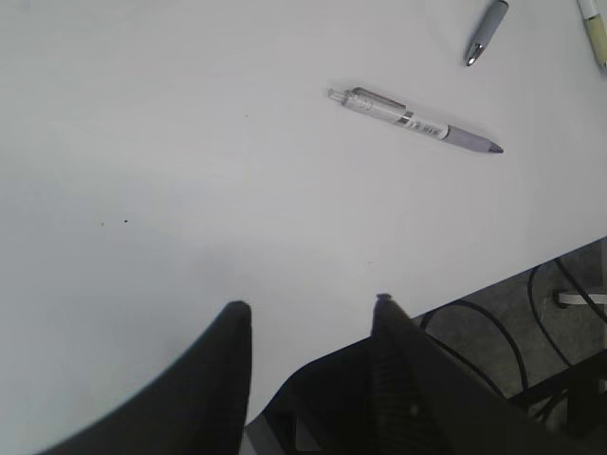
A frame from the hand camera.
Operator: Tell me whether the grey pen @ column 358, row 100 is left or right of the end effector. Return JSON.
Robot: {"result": "right"}
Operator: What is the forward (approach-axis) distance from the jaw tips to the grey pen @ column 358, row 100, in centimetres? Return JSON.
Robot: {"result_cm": 22.2}
